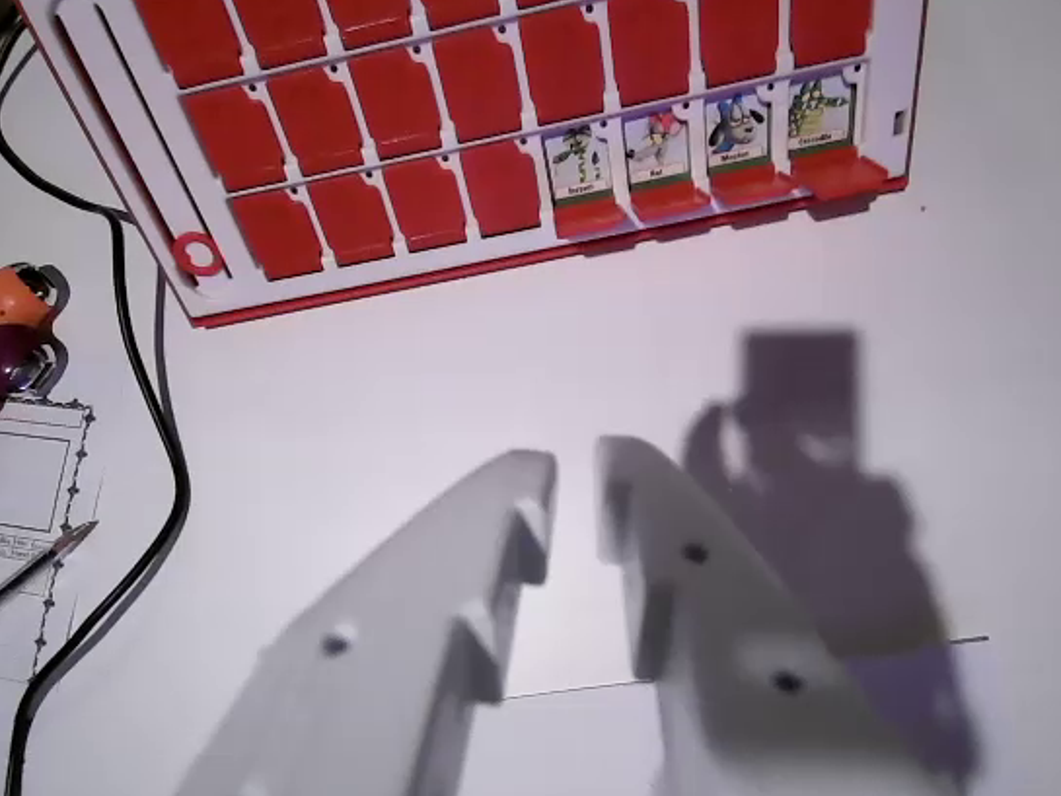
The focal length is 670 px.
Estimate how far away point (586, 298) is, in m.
0.290
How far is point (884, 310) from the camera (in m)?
0.275
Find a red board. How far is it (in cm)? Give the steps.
Position in the image: (475, 80)
Opposite edges: (444, 91), (516, 74)
Apparent size = √((516 − 444)² + (91 − 74)²) = 74 px
True size ≈ 2.7 cm
Distance = focal length × true size ÷ apparent size = 670 × 2.7 ÷ 74 = 24.4 cm
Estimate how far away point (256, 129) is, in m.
0.253
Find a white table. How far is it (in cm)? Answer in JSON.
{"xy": [982, 333], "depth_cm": 26.9}
